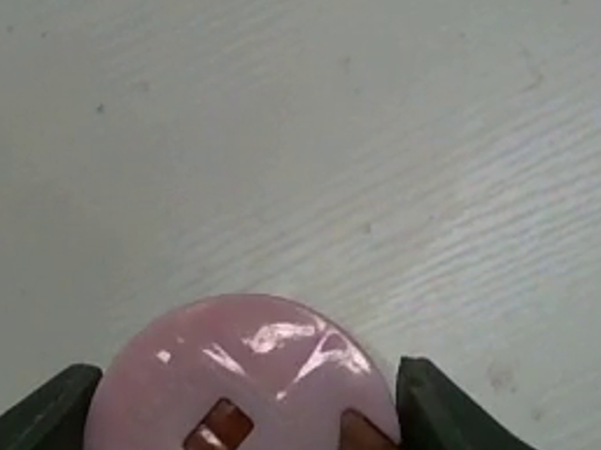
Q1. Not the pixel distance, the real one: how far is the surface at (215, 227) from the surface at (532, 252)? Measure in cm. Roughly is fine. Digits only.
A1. 8

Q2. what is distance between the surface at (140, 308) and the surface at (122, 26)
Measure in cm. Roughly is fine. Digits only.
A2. 8

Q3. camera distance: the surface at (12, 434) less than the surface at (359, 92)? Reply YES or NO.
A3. YES

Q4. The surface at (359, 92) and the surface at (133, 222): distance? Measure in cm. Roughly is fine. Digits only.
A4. 7

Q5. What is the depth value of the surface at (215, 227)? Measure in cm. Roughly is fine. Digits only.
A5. 25

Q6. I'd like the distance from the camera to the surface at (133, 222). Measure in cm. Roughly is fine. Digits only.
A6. 25

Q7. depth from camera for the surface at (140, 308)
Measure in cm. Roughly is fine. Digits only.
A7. 24

